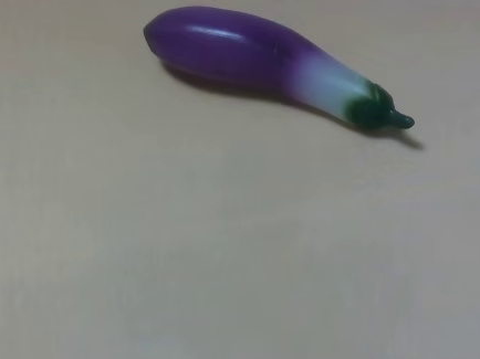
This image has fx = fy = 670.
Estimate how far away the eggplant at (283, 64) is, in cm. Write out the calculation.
Actual size: about 18.4 cm
Edge pixels: (149, 22), (391, 98)
Size in the image = sqrt((391 - 149)^2 + (98 - 22)^2) = 254 px
Depth = focal length * actual size / size in the image = 670 * 18.4 / 254 = 48.5 cm
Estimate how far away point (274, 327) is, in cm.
39.4
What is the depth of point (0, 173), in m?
0.495
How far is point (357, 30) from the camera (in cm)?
53.6
